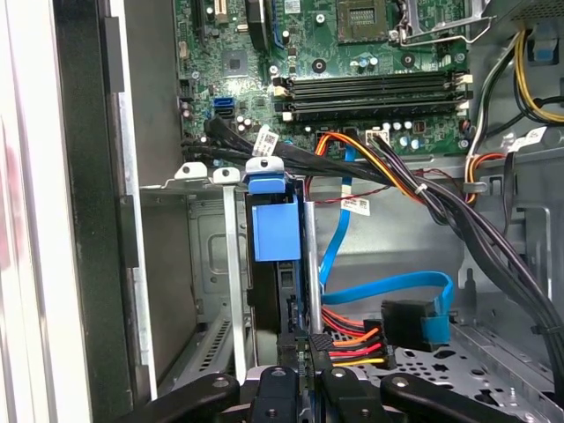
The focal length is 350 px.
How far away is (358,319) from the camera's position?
1.063 ft

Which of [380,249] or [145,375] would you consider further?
[380,249]

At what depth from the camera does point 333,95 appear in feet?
0.951

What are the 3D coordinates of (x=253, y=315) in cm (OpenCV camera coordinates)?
(-1.3, 4.8, 17.0)

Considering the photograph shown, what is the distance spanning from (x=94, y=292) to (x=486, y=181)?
272 millimetres

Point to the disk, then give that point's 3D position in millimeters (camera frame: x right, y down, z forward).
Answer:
[270, 230], at (-4, 7, 162)

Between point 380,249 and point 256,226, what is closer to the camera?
point 256,226

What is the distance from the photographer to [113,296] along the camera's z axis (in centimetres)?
14.9

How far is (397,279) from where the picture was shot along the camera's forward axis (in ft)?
0.646

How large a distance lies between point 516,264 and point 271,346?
6.02 inches

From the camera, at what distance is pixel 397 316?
0.164m

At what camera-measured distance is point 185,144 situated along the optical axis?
0.286 metres

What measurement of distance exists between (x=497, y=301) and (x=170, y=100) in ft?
0.994

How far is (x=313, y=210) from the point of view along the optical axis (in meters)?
0.173

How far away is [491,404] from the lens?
0.194 m

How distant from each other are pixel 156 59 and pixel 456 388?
0.291 metres

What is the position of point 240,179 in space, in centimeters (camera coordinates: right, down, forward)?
(-1.8, -1.7, 16.1)

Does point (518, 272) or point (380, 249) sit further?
point (380, 249)
